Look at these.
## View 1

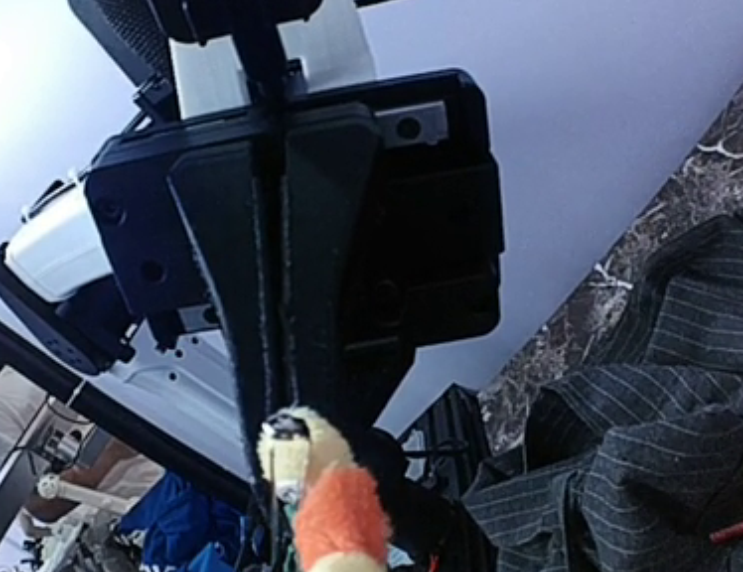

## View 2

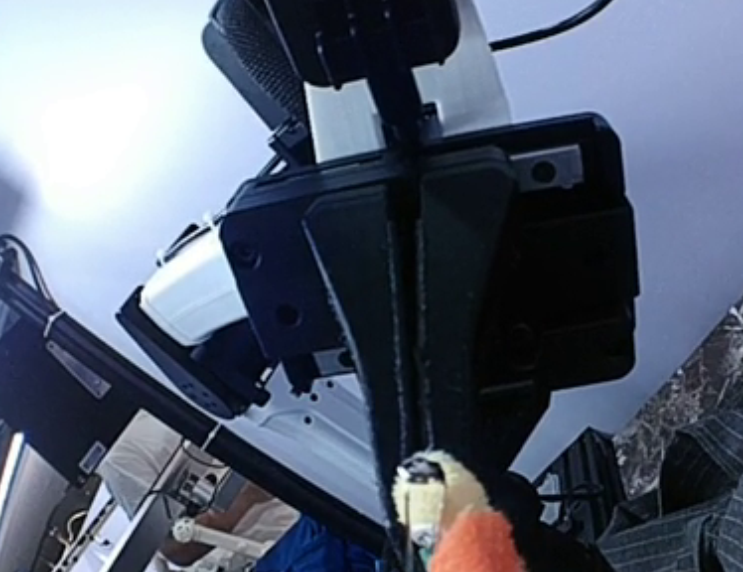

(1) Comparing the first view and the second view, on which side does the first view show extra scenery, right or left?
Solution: right
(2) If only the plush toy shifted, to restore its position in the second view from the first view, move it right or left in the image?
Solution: right
